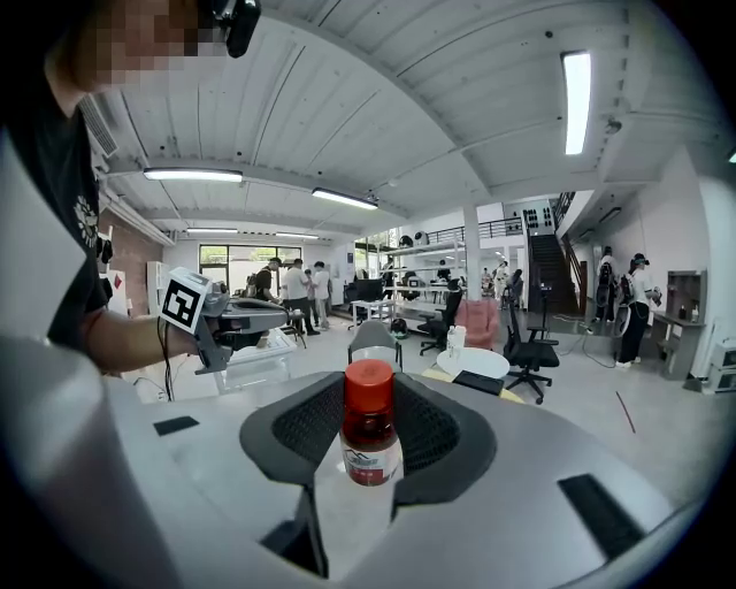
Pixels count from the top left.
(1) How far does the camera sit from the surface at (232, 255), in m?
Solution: 4.665
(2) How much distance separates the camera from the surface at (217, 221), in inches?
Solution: 126.0
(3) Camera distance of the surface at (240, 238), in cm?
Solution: 471.0
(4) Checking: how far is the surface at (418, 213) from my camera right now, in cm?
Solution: 390.8
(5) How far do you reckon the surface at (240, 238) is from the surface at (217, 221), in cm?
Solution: 159.4
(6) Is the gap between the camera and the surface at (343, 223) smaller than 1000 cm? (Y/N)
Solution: Y.
